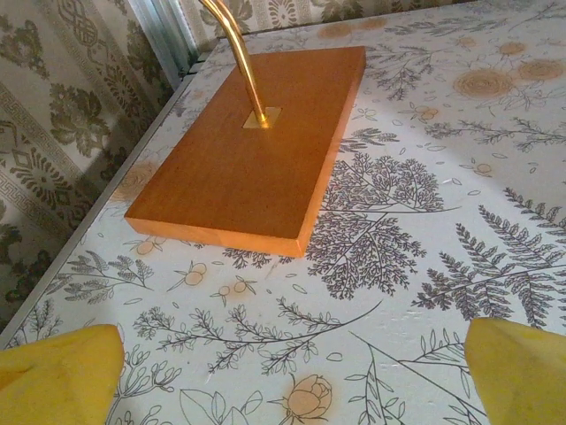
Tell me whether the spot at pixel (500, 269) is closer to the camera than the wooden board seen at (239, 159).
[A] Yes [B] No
[A] Yes
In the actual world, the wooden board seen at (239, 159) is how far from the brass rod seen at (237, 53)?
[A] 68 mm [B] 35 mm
[A] 68 mm
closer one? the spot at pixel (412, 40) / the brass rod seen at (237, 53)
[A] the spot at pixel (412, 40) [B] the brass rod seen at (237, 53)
[B] the brass rod seen at (237, 53)
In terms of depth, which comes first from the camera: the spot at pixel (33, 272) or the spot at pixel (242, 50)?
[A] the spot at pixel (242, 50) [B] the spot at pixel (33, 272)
[A] the spot at pixel (242, 50)
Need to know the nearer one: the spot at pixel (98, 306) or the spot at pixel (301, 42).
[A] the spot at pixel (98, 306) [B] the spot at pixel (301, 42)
[A] the spot at pixel (98, 306)
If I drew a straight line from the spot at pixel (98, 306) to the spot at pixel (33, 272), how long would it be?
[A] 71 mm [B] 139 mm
[B] 139 mm
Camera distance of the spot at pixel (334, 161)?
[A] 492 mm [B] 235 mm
[B] 235 mm
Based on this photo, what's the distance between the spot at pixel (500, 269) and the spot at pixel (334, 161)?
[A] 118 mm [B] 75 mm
[A] 118 mm
